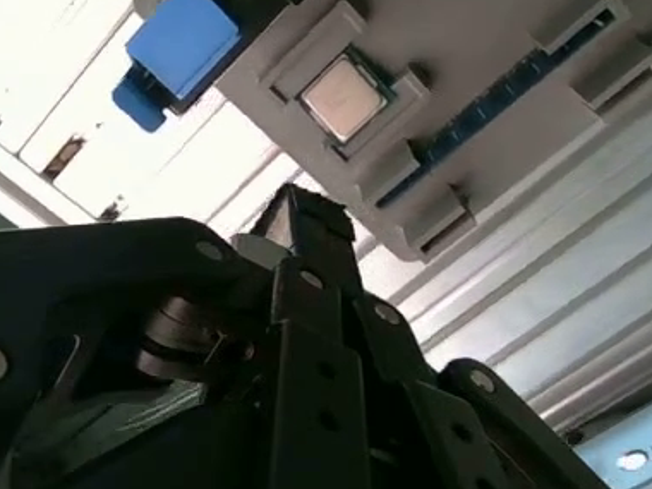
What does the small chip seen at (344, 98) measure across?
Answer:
3.3 cm.
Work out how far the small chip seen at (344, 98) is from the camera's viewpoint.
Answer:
33.6 cm.
